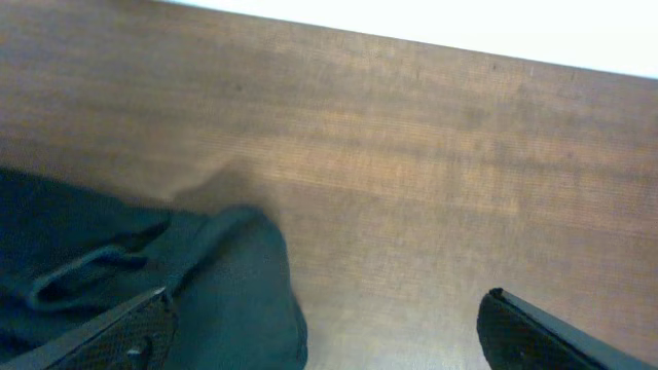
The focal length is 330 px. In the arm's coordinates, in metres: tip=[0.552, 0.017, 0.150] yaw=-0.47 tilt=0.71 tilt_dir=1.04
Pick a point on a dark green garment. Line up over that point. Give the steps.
Dark green garment: pixel (93, 250)
Where the gripper would land: (315, 291)
Offset right in the image ≈ -0.162 m
Offset up in the image ≈ 0.027 m
Image right, in the arm's axes = (cos(yaw), sin(yaw)) = (cos(-0.47), sin(-0.47)) = (0.892, -0.453)
Image up, in the arm's axes = (-sin(yaw), cos(yaw)) = (0.453, 0.892)
Move = offset right · image right + offset up · image up = -0.162 · (0.892, -0.453) + 0.027 · (0.453, 0.892) = (-0.132, 0.097) m
Target = tip + move = (0.552, 0.017) + (-0.132, 0.097) = (0.420, 0.114) m
Distance to move = √((-0.132)² + 0.097²) = 0.164 m
Lined up already (within 0.02 m)? 0.164 ≥ 0.02, so no
